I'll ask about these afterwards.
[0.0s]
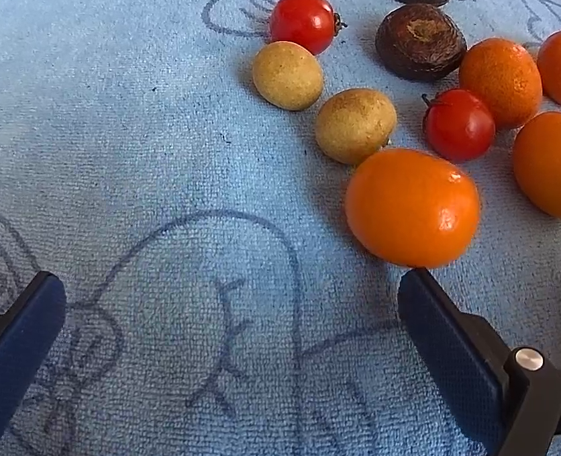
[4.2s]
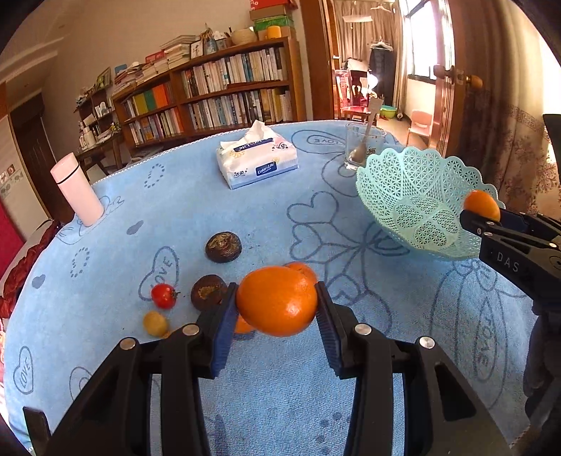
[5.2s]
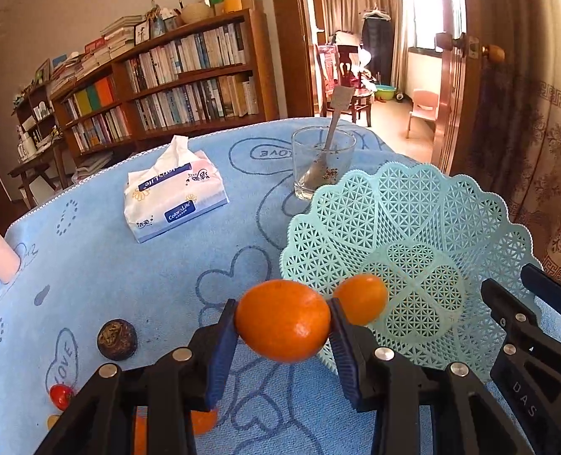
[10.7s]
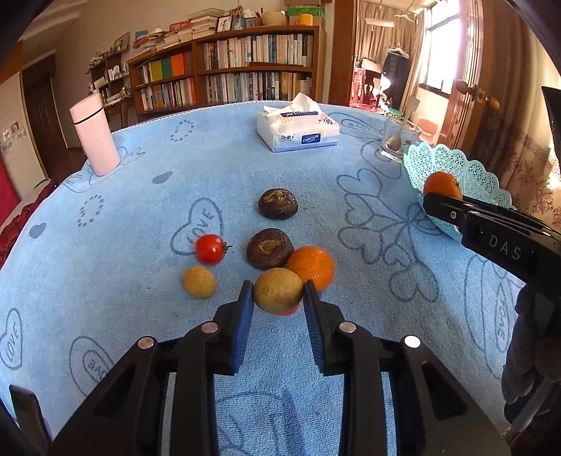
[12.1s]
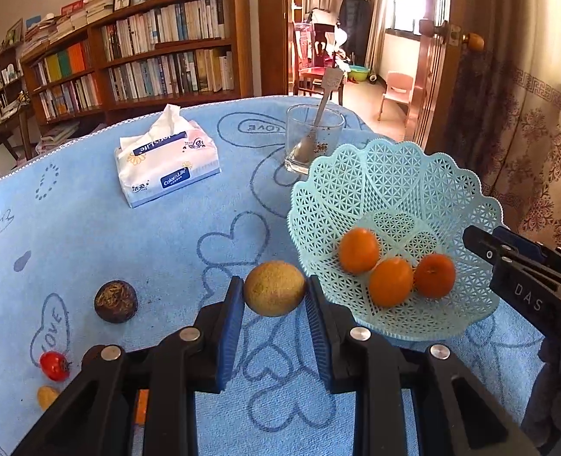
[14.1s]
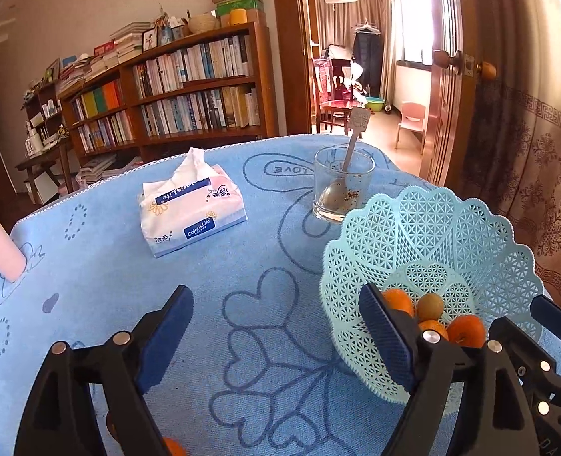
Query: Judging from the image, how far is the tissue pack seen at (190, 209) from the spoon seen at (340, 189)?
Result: around 170 mm
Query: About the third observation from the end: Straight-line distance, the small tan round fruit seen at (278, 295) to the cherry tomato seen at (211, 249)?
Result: around 96 mm
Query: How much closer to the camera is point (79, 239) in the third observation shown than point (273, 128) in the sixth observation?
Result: 885 mm
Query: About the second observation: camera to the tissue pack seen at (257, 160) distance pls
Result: around 342 mm
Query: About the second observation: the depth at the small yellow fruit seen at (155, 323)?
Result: around 174 mm
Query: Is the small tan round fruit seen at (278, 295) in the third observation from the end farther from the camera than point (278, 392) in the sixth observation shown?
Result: nope
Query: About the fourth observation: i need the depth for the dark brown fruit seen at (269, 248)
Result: around 185 mm
